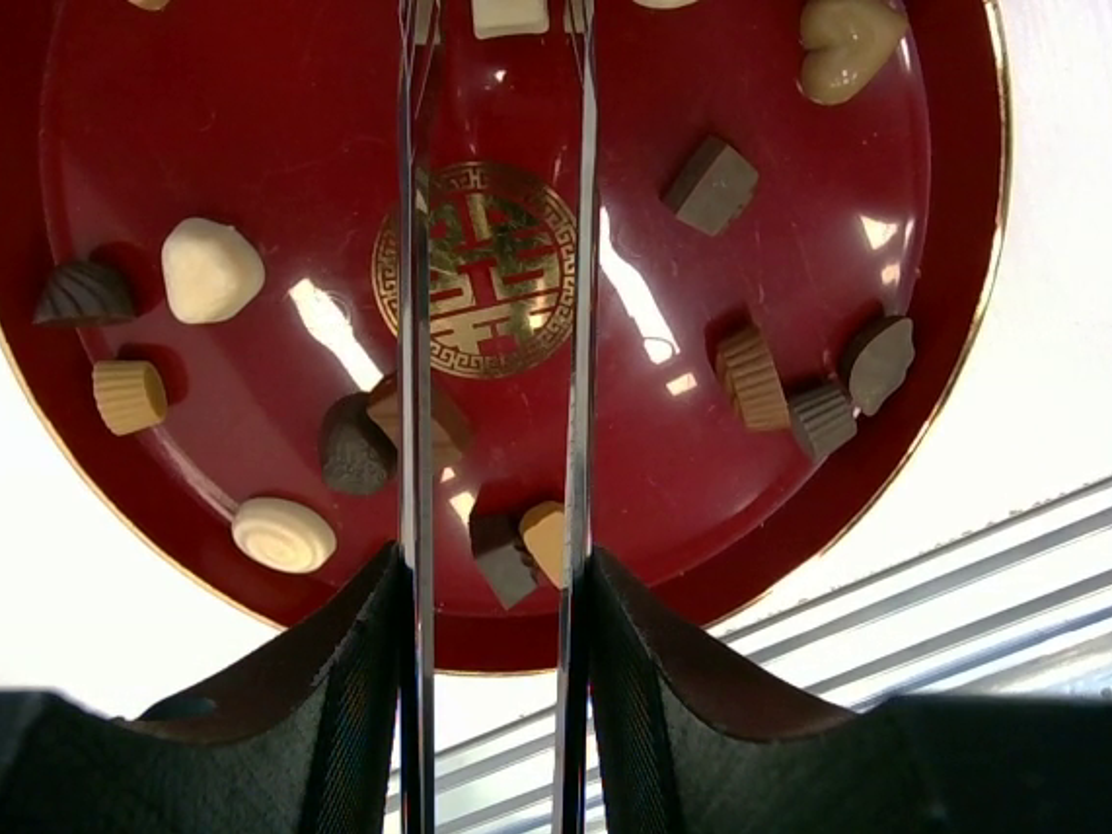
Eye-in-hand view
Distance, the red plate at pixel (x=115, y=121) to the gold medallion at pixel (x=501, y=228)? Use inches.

around 4.8 in

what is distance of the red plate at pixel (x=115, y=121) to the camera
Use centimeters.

around 22.9 cm

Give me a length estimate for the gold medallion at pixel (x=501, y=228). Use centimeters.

around 6.8 cm

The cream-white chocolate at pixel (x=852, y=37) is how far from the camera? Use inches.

around 8.0 in

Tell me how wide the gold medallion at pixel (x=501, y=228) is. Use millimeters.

around 46 mm

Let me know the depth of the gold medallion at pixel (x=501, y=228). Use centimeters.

around 24.1 cm

